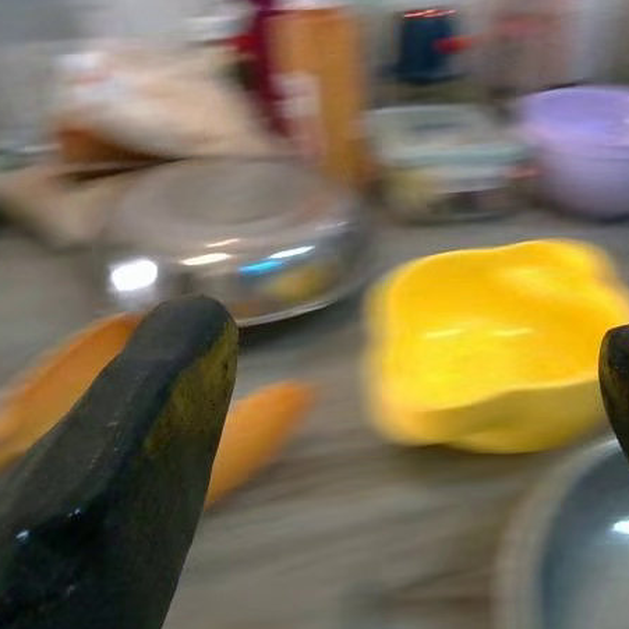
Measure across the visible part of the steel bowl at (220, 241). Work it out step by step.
True size: about 15.2 cm
Edges: (102, 238), (369, 245)
Apparent size = sqrt((369 - 102)^2 + (245 - 238)^2) = 267 px
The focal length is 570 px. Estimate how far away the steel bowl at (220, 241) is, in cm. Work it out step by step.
Distance = focal length * true size / apparent size = 570 * 15.2 / 267 = 32.4 cm
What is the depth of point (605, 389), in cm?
10.0
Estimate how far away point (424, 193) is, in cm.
42.1
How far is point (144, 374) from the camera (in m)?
0.071
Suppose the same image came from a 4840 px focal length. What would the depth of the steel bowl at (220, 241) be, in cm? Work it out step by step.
Distance = focal length * true size / apparent size = 4840 * 15.2 / 267 = 275.5 cm
